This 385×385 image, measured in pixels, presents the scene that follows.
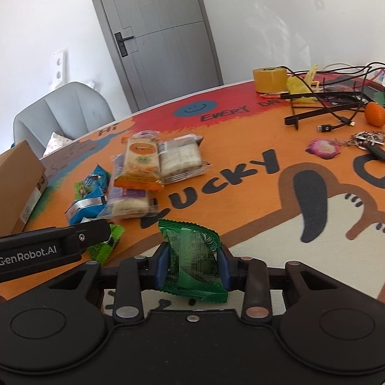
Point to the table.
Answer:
(319, 266)

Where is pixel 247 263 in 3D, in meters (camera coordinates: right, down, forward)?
(0.024, 0.032, 0.093)

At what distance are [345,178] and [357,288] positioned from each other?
0.408 feet

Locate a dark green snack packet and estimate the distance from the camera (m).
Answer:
(192, 261), 0.123 m

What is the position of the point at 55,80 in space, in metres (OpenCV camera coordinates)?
(-1.132, -0.927, 1.401)

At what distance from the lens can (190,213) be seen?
0.703 ft

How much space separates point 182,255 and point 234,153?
0.185m

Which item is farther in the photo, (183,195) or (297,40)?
(297,40)

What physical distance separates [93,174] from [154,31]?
1.769m

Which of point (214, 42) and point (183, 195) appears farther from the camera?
point (214, 42)

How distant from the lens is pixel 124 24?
134.5 centimetres

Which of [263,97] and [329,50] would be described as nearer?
[263,97]

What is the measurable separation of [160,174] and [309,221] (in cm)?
15.7

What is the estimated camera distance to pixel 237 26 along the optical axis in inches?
43.13

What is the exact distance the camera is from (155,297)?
6.02 inches

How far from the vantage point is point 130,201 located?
211mm

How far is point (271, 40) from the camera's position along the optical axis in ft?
2.835

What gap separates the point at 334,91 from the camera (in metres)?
0.356

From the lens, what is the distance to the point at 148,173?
0.694 feet
